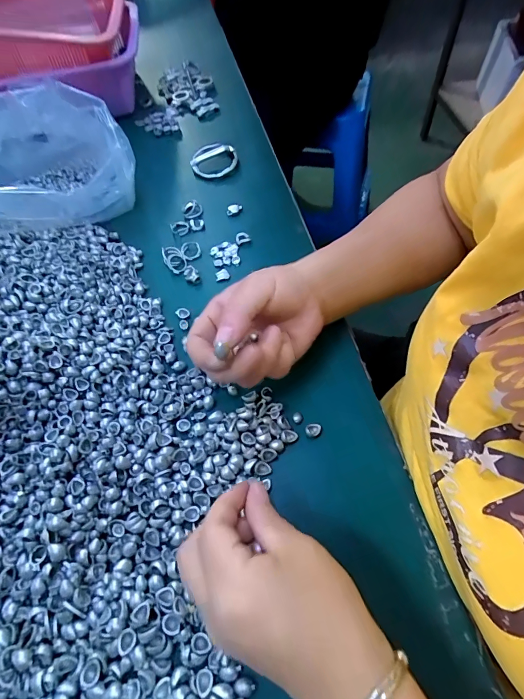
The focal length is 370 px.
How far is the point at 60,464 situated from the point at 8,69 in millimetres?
556

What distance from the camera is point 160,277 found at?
397 millimetres

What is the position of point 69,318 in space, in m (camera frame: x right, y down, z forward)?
(-0.175, -0.028, 0.339)

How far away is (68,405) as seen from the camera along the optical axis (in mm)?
306

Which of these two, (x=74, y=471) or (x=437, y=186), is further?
(x=437, y=186)

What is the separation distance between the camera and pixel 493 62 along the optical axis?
46.45 inches

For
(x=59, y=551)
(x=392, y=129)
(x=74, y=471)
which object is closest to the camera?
(x=59, y=551)

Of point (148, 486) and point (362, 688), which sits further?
point (148, 486)

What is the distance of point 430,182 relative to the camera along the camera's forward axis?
0.337 metres

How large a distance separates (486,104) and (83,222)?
4.664ft

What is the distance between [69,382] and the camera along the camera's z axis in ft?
1.017

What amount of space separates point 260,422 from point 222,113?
0.454m

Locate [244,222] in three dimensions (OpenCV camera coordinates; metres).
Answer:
(-0.019, -0.143, 0.419)

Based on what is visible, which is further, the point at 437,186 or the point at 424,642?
the point at 437,186

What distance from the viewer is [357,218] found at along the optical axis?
123.6 centimetres

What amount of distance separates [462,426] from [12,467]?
306 mm

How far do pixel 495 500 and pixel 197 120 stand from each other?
56.0 cm

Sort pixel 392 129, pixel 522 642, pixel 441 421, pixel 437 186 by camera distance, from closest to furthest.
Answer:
pixel 522 642 → pixel 441 421 → pixel 437 186 → pixel 392 129

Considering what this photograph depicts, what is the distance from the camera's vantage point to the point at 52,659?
0.738 ft

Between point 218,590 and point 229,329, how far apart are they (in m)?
0.141

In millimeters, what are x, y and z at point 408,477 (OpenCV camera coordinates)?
(106, 92, 270)

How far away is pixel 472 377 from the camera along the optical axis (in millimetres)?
209

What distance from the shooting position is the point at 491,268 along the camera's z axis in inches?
7.75
